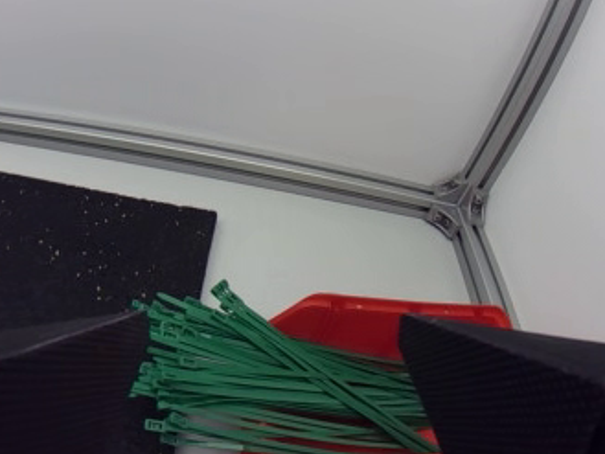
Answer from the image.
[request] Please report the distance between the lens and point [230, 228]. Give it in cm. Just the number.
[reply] 52.5
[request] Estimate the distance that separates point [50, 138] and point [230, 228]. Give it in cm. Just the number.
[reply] 31.6
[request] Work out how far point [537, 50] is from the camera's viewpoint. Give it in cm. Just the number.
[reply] 44.9
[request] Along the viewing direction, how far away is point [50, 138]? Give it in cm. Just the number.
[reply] 53.6
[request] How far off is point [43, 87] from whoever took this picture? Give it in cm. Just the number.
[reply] 52.0
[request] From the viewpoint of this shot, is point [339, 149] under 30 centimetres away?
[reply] Nope
